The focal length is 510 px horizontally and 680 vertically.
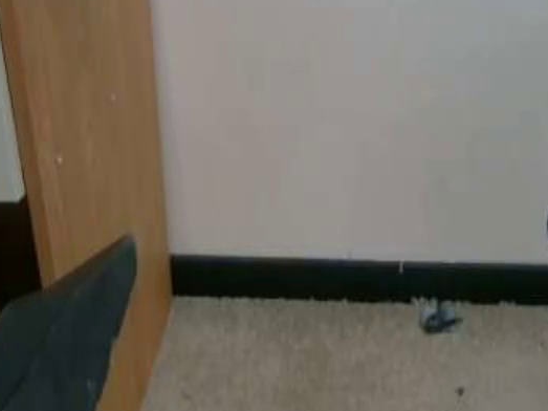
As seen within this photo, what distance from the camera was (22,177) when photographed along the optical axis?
1.303ft

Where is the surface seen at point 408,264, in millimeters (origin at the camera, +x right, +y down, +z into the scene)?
(209, 68, 782)

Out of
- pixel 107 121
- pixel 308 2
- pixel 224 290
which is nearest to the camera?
pixel 107 121

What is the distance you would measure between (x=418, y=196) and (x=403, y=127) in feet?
0.286

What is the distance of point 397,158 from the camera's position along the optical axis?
28.47 inches

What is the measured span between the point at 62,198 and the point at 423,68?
46.9cm

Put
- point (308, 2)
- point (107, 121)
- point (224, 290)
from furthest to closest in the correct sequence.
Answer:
point (224, 290)
point (308, 2)
point (107, 121)

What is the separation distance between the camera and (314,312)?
802 millimetres

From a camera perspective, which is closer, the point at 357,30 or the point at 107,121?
the point at 107,121

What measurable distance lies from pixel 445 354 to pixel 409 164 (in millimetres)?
218

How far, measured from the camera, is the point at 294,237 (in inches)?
30.52

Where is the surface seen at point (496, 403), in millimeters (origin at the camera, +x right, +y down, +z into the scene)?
(301, 201, 676)

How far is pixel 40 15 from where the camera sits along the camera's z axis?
0.389 meters

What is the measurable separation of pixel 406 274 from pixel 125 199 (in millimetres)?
434

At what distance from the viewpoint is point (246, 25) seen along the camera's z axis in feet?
2.194

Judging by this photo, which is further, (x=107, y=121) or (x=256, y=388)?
(x=256, y=388)

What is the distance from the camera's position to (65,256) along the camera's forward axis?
44.3cm

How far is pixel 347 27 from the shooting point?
2.174 ft

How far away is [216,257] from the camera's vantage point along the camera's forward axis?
0.793 meters

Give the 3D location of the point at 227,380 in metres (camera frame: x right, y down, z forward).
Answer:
(-0.061, 0.177, 0.702)

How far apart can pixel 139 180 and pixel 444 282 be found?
18.59 inches

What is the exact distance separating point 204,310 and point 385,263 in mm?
283
